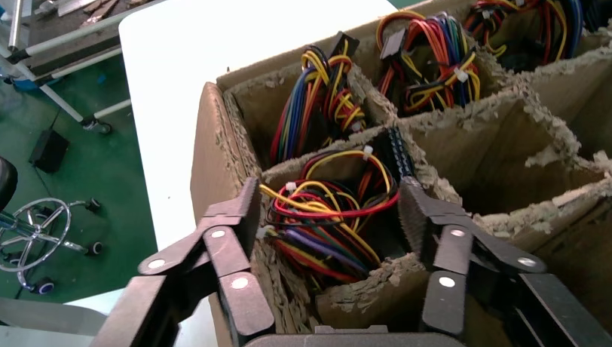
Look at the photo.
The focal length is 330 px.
the power supply @ x=326, y=228 depth: 18.0 centimeters.
depth at the surface at x=371, y=287: 15.9 centimeters.
depth of the surface at x=304, y=26: 72.1 centimeters.
